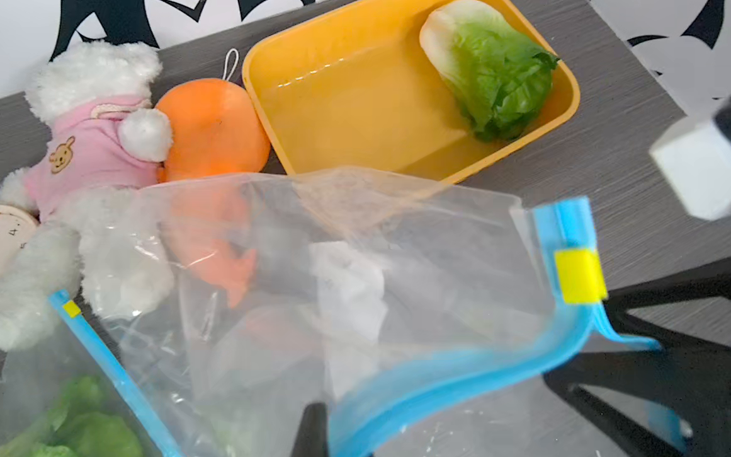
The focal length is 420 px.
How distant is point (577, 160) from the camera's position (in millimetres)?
555

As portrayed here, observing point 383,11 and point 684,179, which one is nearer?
point 684,179

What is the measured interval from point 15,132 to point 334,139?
1.277 feet

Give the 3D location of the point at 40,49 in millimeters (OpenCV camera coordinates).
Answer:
(-390, -200, 453)

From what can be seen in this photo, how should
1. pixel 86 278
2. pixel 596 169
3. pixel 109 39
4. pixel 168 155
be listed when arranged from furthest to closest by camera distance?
pixel 596 169
pixel 109 39
pixel 168 155
pixel 86 278

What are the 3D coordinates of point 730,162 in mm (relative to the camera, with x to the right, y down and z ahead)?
(111, -20, 140)

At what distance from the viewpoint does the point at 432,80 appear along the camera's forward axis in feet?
1.836

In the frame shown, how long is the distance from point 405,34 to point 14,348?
548mm

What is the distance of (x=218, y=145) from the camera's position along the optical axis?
1.304ft

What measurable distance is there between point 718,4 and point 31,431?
85.6 centimetres

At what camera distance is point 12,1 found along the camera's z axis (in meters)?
0.397

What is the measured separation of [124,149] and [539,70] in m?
0.423

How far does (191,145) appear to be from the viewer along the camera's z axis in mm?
391

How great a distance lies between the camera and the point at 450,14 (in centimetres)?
50.1

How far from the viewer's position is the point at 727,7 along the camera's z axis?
0.565m

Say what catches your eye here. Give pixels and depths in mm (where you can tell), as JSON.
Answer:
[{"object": "white teddy bear", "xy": [94, 140], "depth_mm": 370}, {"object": "orange plush toy", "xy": [213, 125], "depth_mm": 396}, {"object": "yellow tray", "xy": [336, 99], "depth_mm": 533}, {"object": "filled zipper bag", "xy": [9, 415], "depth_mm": 317}, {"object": "empty zipper bag", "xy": [427, 232]}]

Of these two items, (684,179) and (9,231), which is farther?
(9,231)

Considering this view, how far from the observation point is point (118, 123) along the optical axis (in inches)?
15.22
